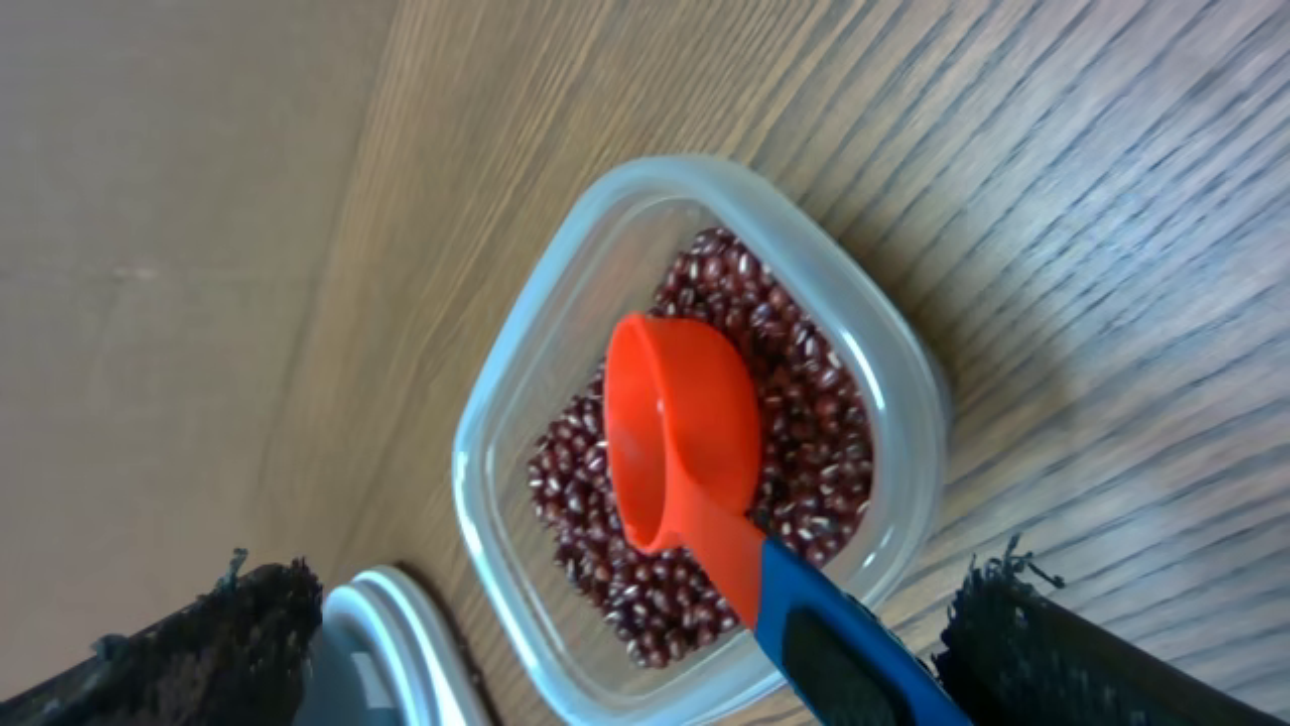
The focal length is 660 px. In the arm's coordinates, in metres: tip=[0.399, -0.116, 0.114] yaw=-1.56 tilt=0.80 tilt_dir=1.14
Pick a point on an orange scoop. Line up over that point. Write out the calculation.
Orange scoop: at (682, 430)
Spot straight below the gripper: (941, 448)
Offset right in the picture ≈ -0.044 m
Offset up in the picture ≈ 0.007 m
Picture right, in the arm's axes = (cos(yaw), sin(yaw)) = (cos(-1.56), sin(-1.56)) = (0.011, -1.000)
Picture up, in the arm's axes = (-sin(yaw), cos(yaw)) = (1.000, 0.011)
Move = offset right × picture right + offset up × picture up = -0.044 × (0.011, -1.000) + 0.007 × (1.000, 0.011) = (0.007, 0.044) m
New position = tip + move = (0.399, -0.116) + (0.007, 0.044) = (0.406, -0.072) m
Distance to move = √(0.007² + 0.044²) = 0.045 m
Lined up before the move (within 0.02 m)? 0.045 ≥ 0.02, so no
